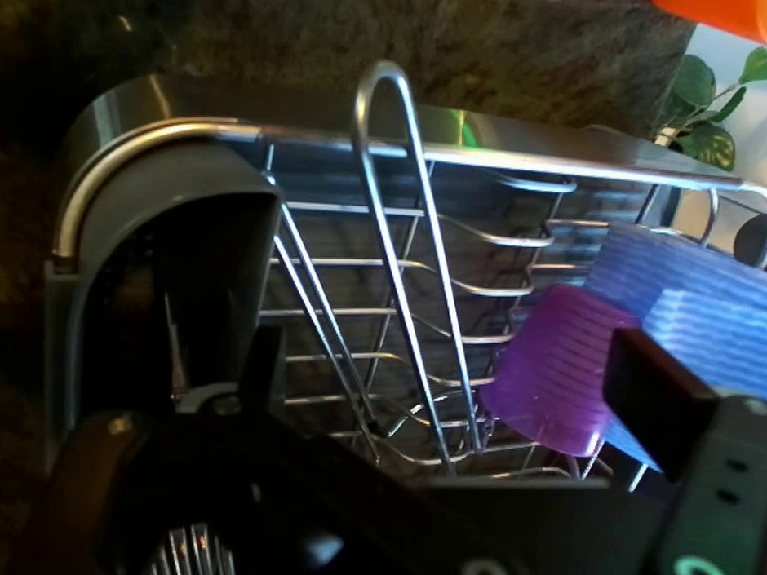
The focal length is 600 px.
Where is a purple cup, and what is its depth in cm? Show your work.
Position in the image: (542, 398)
Edge pixels: (529, 437), (599, 297)
Span in pixels = √((599 - 529)² + (437 - 297)²) = 157 px
Real span ≈ 9.0 cm
Depth = focal length · real span / span in pixels = 600 · 9.0 / 157 = 34.4 cm
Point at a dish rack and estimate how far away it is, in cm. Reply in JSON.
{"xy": [451, 209], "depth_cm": 31.8}
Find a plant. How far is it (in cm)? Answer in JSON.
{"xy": [694, 133], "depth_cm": 54.7}
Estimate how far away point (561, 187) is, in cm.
29.7
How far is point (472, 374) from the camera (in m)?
0.37
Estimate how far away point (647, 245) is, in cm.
35.4
